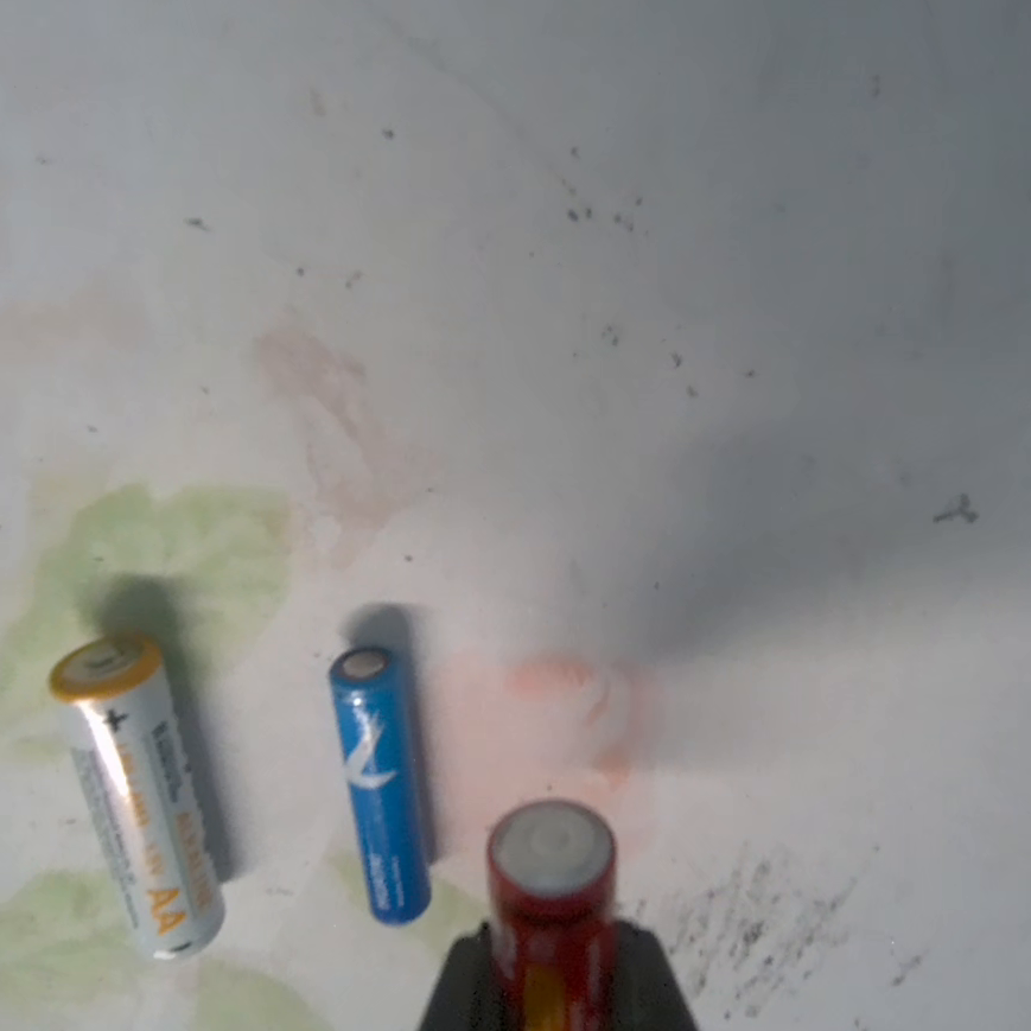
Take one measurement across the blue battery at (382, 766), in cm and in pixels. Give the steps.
Physical size ≈ 4.4 cm
Opposite edges: (363, 646), (407, 921)
Apparent size = sqrt((407 - 363)^2 + (921 - 646)^2) = 278 px
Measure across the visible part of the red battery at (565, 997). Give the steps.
Physical size ≈ 1.1 cm
Opposite edges: (504, 997), (610, 997)
Apparent size = 610 - 504 = 106 px
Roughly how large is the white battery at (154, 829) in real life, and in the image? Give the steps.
Physical size ≈ 5.0 cm
Opposite edges: (97, 641), (192, 953)
Apparent size = sqrt((192 - 97)^2 + (953 - 641)^2) = 326 px
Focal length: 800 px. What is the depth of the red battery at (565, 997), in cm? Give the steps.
Distance from the camera = focal length * physical size / apparent size = 800 * 1.1 / 106 = 8.3 cm
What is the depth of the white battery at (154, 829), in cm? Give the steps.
Distance from the camera = focal length * physical size / apparent size = 800 * 5.0 / 326 = 12.3 cm
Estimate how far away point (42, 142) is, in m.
0.094
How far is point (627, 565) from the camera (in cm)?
11.5
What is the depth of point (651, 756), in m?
0.127
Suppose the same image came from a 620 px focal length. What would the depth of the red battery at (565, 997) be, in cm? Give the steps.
Distance from the camera = focal length * physical size / apparent size = 620 * 1.1 / 106 = 6.4 cm
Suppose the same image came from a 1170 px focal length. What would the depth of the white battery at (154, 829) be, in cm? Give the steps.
Distance from the camera = focal length * physical size / apparent size = 1170 * 5.0 / 326 = 17.9 cm
